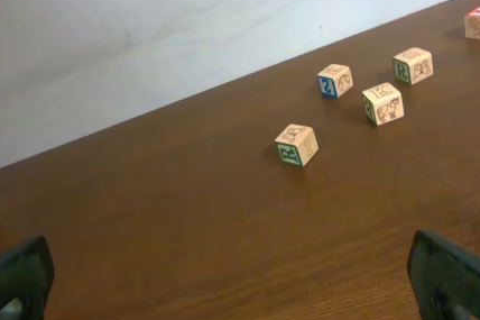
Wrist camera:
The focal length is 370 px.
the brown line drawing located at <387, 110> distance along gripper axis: 11 in
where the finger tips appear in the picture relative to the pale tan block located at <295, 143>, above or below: below
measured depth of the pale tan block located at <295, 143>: 14 in
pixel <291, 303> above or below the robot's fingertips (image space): below
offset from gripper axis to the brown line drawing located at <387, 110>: 6 in to the right, then 3 in down
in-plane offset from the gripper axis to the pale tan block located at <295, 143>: 2 in to the right, then 4 in down
